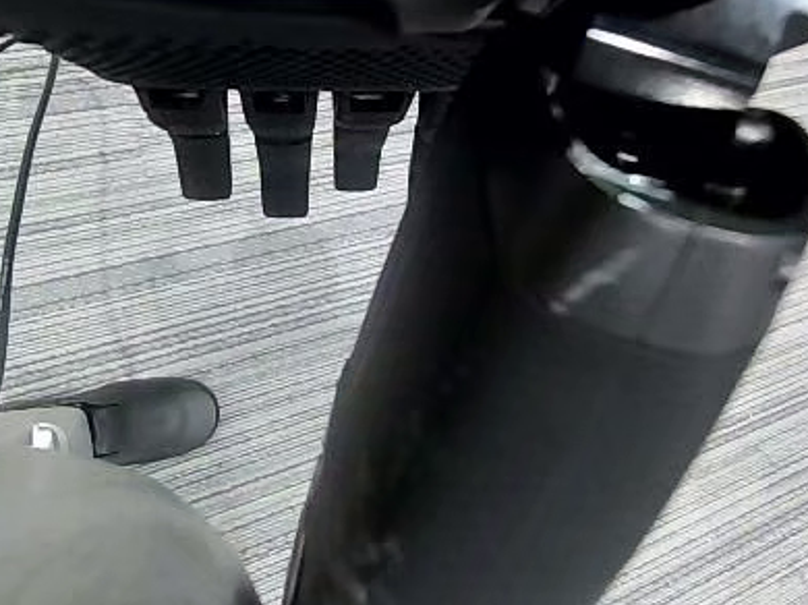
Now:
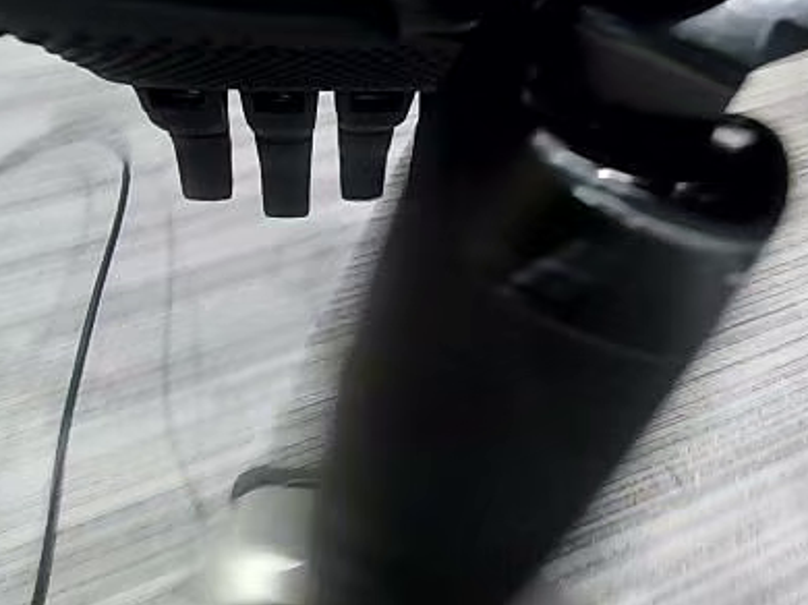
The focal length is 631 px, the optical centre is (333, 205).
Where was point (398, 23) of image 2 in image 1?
on the gripper
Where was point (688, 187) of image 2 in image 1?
on the gripper
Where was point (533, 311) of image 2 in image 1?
on the gripper
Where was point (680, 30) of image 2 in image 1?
on the gripper
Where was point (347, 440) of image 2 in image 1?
on the gripper
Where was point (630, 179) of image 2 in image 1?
on the gripper
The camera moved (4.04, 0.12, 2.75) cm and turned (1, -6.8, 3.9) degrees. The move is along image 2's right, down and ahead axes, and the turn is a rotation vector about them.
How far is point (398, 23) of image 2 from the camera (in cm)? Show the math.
Same point in image 1: it moves with the camera, so can't triangulate
Depth by eye ~ 5.7 cm
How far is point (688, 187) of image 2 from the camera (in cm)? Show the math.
Same point in image 1: it moves with the camera, so can't triangulate
Depth by eye ~ 4.9 cm
